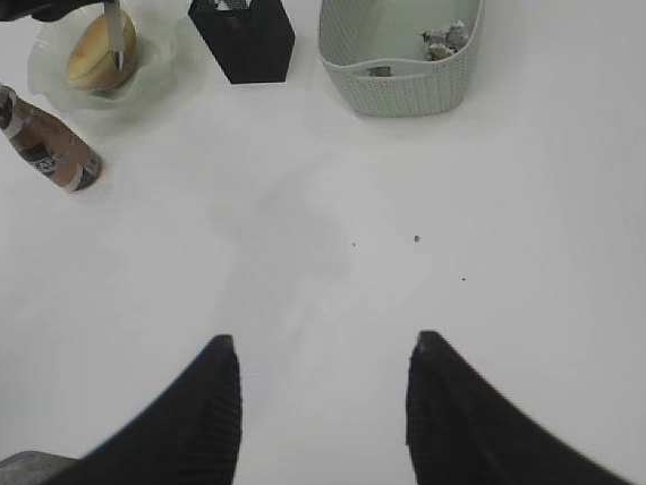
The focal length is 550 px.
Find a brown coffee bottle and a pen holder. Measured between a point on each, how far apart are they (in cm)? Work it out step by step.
Brown coffee bottle: pixel (40, 135), depth ≈ 58.7 cm
Pen holder: pixel (251, 39), depth ≈ 59.9 cm
Difference in the image plane ≈ 24.3 cm
Depth difference = 59.9 - 58.7 = 1.2 cm
Distance = √(difference in the image plane² + depth difference²) = √(24.3² + 1.2²) = 24.3 cm
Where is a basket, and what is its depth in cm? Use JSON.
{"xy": [374, 22], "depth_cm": 65.4}
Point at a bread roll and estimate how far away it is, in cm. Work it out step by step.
Position in the image: (90, 67)
Edges: (100, 16), (100, 88)
Size in the image = 88 - 16 = 72 px
Actual size ≈ 9.1 cm
Distance from the camera = focal length × actual size / size in the image = 550 × 9.1 / 72 = 69.5 cm
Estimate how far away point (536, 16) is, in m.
0.597
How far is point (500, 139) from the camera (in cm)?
54.4
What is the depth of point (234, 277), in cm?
55.6
